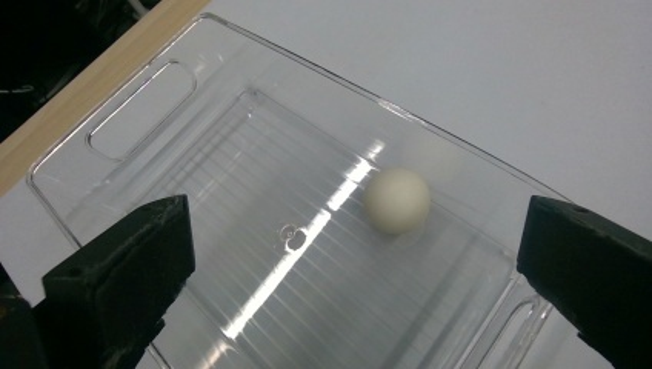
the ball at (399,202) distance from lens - 20.1 centimeters
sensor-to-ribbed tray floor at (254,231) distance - 24.9 centimeters
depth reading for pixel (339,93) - 28.5 centimeters
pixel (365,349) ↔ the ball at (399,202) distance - 9.3 centimeters
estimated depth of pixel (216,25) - 35.1 centimeters
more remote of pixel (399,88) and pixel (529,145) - pixel (399,88)
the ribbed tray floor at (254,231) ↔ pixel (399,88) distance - 16.3 centimeters
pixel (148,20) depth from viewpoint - 40.7 centimeters
